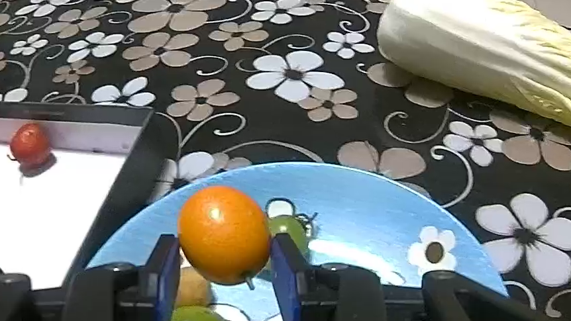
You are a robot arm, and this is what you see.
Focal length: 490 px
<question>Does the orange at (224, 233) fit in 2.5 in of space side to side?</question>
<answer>yes</answer>
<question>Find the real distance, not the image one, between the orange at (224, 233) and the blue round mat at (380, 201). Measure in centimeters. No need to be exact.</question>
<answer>14 cm</answer>
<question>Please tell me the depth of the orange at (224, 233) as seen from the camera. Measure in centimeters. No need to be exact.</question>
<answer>14 cm</answer>
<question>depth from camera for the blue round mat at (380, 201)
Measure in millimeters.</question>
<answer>249 mm</answer>
